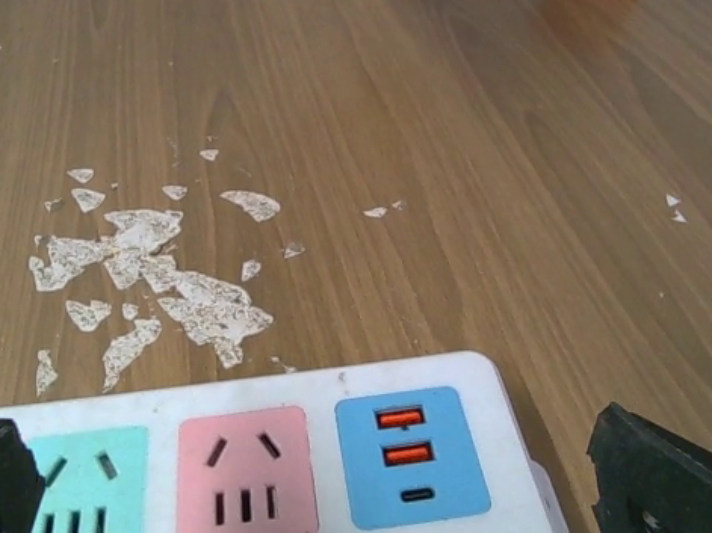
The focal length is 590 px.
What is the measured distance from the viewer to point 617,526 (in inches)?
3.55

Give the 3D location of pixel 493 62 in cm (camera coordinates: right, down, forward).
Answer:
(7.3, -10.9, 31.9)

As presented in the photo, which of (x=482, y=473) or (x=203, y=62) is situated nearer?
(x=482, y=473)

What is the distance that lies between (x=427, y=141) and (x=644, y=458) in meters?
0.21

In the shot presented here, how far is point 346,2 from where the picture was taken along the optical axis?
0.36m

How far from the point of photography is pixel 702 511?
73 mm

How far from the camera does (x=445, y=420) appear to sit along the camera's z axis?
0.522 feet

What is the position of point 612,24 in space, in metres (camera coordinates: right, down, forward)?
(0.147, -0.139, 0.345)

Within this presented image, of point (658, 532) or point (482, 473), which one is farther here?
point (482, 473)

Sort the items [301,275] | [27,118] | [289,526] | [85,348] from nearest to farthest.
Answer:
[289,526] → [85,348] → [301,275] → [27,118]

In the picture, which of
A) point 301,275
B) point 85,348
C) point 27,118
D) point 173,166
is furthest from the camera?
point 27,118

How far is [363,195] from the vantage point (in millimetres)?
254

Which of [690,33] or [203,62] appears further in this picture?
[690,33]

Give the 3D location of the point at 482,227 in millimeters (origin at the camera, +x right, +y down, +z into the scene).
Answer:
(51, -16, 244)

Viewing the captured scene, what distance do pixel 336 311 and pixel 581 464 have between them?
0.09m

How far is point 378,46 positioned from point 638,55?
140 millimetres

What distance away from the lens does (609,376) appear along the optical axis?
203 mm

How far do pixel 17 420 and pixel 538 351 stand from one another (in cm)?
16.4

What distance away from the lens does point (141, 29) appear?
33.7 cm

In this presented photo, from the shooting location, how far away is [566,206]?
0.829 ft

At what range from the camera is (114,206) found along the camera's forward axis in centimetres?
24.7

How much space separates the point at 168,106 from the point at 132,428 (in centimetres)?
18.8

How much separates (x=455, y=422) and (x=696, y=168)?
0.19m
